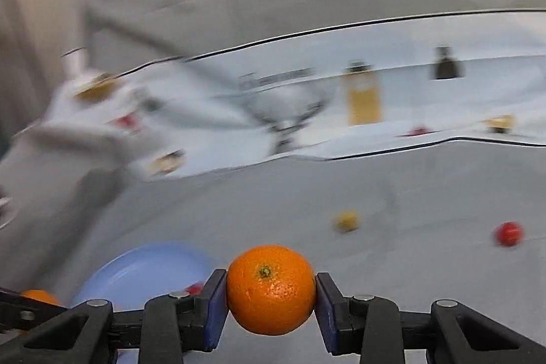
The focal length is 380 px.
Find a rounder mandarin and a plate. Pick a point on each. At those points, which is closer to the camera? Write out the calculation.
Rounder mandarin: at (271, 289), depth ≈ 11.9 cm
Plate: at (146, 267), depth ≈ 47.2 cm
Comparison: 11.9 < 47.2
Answer: rounder mandarin
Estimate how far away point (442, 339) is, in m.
0.074
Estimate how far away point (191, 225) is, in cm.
54.3
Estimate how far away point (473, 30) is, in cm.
55.9
